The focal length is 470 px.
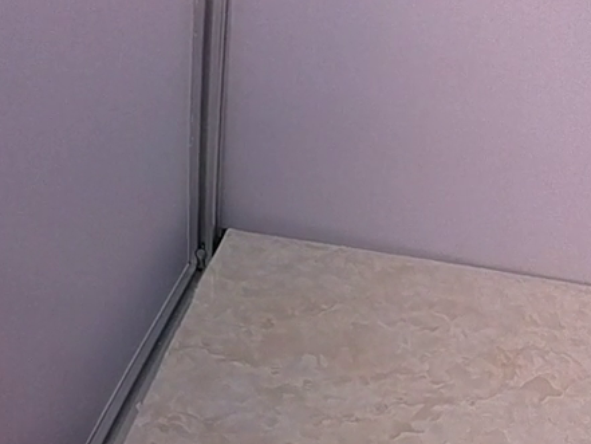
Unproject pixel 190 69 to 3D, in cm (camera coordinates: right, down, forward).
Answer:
(-10.3, -15.5, 45.4)

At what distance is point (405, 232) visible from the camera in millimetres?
540

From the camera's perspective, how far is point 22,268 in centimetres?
22.1

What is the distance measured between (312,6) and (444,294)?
1.063ft

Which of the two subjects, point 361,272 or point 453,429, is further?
point 361,272

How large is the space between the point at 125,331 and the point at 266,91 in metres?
0.280

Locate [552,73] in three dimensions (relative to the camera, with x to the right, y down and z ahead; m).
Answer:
(0.272, -0.159, 0.436)

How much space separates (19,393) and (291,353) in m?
0.224

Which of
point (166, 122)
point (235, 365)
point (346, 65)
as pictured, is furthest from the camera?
point (346, 65)

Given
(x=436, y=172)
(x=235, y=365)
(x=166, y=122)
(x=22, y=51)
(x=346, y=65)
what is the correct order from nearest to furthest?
1. (x=22, y=51)
2. (x=235, y=365)
3. (x=166, y=122)
4. (x=346, y=65)
5. (x=436, y=172)

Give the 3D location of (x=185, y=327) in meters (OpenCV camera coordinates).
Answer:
(-0.095, 0.091, 0.396)

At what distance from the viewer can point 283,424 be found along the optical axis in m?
0.318

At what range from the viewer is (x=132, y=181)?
1.165ft

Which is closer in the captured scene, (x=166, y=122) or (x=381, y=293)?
(x=166, y=122)

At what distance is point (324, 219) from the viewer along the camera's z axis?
1.789ft

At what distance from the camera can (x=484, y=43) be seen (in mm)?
436

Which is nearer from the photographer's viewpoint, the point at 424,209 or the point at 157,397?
the point at 157,397

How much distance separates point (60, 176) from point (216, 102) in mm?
258

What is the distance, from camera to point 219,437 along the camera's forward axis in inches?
11.84

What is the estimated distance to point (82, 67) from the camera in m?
0.256

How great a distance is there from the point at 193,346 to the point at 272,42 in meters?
0.307

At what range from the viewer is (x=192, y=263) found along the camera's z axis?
0.529 meters

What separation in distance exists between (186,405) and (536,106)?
44.6cm
